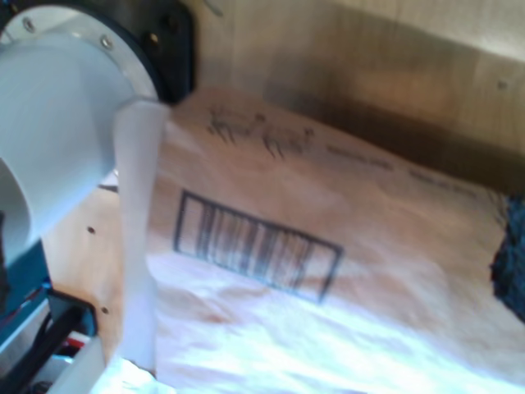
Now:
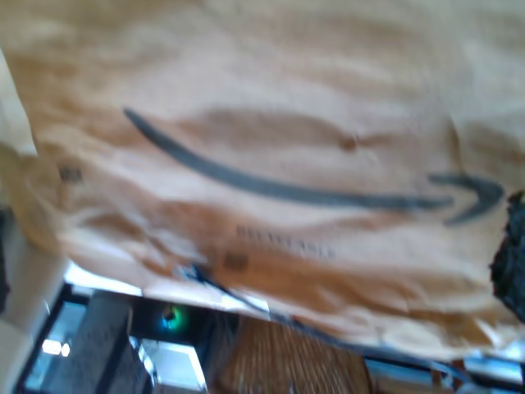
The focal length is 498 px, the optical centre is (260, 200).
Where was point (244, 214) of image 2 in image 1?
out of view
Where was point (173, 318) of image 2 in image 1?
out of view
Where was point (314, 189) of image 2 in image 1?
out of view
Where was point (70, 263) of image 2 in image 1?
out of view
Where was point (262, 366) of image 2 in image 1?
out of view
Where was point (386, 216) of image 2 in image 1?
out of view
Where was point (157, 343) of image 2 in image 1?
out of view
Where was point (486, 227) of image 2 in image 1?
out of view
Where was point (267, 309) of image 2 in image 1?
out of view
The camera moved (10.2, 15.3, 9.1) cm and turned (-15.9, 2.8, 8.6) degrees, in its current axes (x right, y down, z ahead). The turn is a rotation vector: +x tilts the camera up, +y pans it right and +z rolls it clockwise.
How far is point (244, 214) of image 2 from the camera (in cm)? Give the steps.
Match in image 1: out of view, so can't triangulate
Estimated depth ≈ 42.8 cm
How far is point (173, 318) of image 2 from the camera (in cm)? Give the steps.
Match in image 1: out of view, so can't triangulate
Estimated depth ≈ 170.5 cm
